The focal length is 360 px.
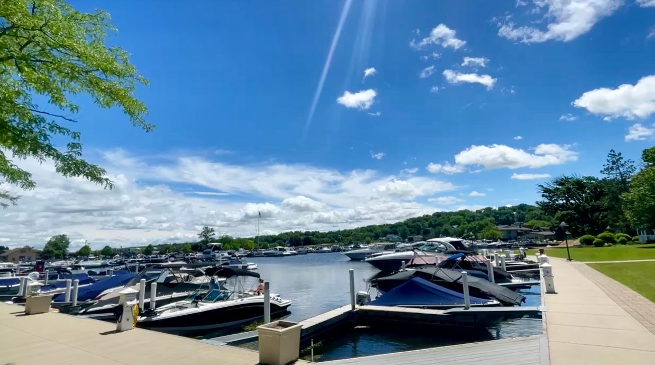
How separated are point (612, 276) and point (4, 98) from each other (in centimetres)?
2288

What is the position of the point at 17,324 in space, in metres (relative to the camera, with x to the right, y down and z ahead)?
(-9.48, 4.33, 10.95)

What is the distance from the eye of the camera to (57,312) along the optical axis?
1333 cm

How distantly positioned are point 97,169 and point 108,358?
3.71 meters

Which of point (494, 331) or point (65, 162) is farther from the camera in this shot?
point (494, 331)

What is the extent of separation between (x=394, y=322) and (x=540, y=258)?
31.4 ft

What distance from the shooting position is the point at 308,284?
3397 centimetres

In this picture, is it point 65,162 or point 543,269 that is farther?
point 543,269

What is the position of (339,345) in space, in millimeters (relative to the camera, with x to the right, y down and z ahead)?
(384, 5239, 11555)

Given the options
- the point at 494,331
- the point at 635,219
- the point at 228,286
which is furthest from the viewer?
the point at 635,219

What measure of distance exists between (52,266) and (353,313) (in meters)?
77.1

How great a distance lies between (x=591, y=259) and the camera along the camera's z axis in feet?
92.1

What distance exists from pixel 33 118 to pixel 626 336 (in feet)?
40.4

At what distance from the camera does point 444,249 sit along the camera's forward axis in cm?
3075

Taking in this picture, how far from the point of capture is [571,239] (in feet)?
224

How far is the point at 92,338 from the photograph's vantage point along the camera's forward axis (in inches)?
344

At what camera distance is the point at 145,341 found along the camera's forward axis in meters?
8.27

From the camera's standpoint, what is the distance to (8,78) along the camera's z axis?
694 cm

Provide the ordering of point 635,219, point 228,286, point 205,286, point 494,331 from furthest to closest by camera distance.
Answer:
1. point 635,219
2. point 228,286
3. point 205,286
4. point 494,331

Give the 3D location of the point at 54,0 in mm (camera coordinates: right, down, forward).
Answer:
(-4696, -3128, 6156)

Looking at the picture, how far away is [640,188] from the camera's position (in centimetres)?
4172

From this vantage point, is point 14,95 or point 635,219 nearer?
point 14,95

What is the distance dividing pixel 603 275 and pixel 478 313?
11.2 meters
